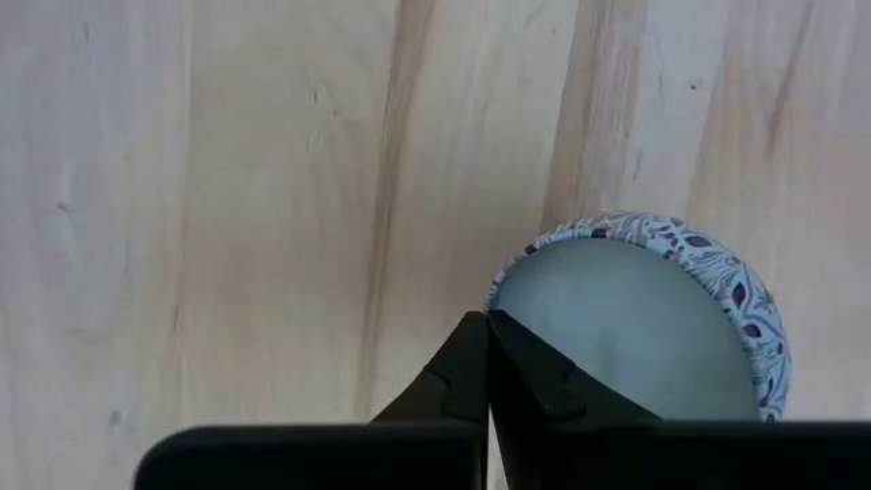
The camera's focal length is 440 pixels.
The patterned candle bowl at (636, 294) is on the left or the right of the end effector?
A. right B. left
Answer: A.
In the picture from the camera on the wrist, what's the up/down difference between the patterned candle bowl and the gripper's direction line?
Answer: up 0.8 cm
